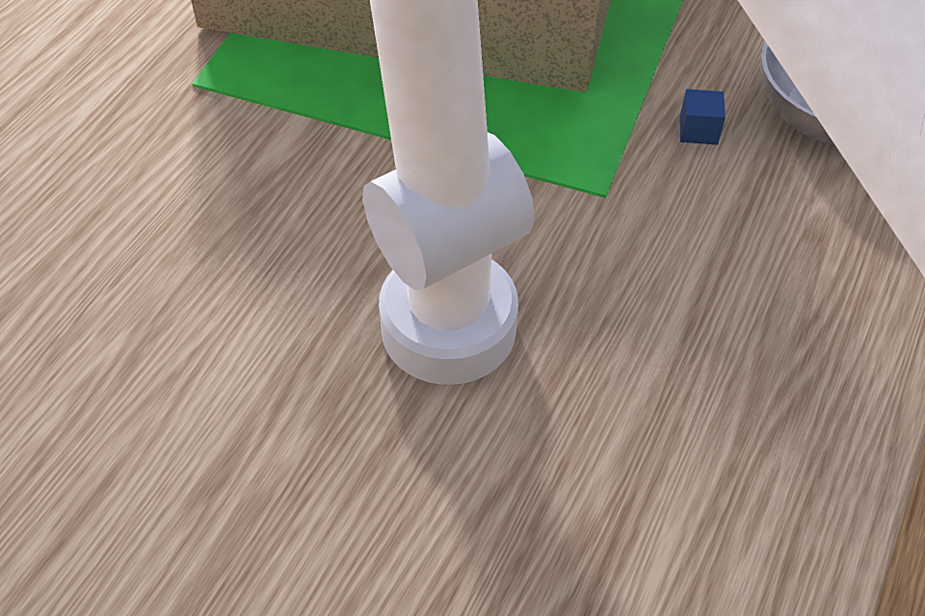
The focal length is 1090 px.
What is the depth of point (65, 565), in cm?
57.3
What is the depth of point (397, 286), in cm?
64.0
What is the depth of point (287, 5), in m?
0.788
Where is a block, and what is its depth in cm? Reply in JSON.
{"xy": [701, 116], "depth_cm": 74.0}
